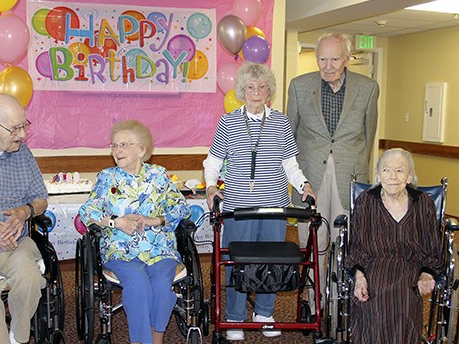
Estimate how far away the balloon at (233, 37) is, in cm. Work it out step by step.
Opposite edges: (232, 14), (232, 55)
Actual size ~ 31.9 cm
Size in pixels = 55 - 14 = 41 px
Focal length ~ 650 px
Distance = focal length * actual size / size in pixels = 650 * 31.9 / 41 = 505.7 cm
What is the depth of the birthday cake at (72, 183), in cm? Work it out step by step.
Opposite edges: (45, 184), (92, 181)
Actual size ~ 34.9 cm
Size in pixels = sqrt((92 - 45)**2 + (184 - 181)**2) = 47 px
Distance = focal length * actual size / size in pixels = 650 * 34.9 / 47 = 482.7 cm
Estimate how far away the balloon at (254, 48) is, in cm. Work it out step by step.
Opposite edges: (241, 50), (270, 50)
Actual size ~ 22.7 cm
Size in pixels = 270 - 241 = 29 px
Distance = focal length * actual size / size in pixels = 650 * 22.7 / 29 = 508.8 cm
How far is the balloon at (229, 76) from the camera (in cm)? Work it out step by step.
Opposite edges: (230, 62), (223, 93)
Actual size ~ 26.7 cm
Size in pixels = sqrt((230 - 223)**2 + (93 - 62)**2) = 32 px
Distance = focal length * actual size / size in pixels = 650 * 26.7 / 32 = 542.3 cm
